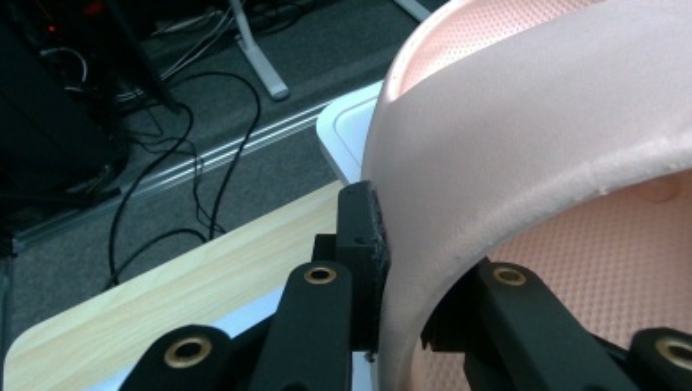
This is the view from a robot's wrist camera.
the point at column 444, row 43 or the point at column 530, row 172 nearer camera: point at column 530, row 172
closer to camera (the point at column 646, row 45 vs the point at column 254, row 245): point at column 646, row 45
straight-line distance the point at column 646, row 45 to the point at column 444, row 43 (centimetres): 9
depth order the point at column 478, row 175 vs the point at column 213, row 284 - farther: point at column 213, row 284
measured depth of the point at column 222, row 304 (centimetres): 36
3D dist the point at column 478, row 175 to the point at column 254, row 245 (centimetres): 35
